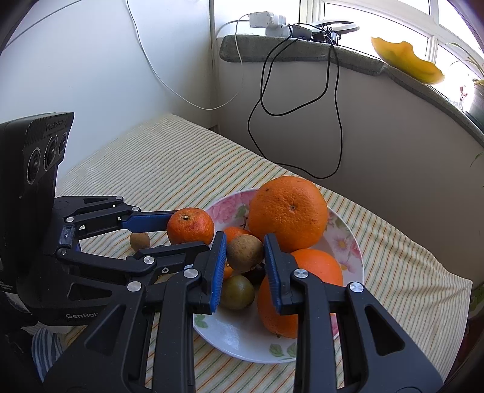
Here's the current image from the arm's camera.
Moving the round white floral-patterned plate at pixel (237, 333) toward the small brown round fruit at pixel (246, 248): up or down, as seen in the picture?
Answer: up
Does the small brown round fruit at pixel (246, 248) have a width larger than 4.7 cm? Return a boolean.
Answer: false
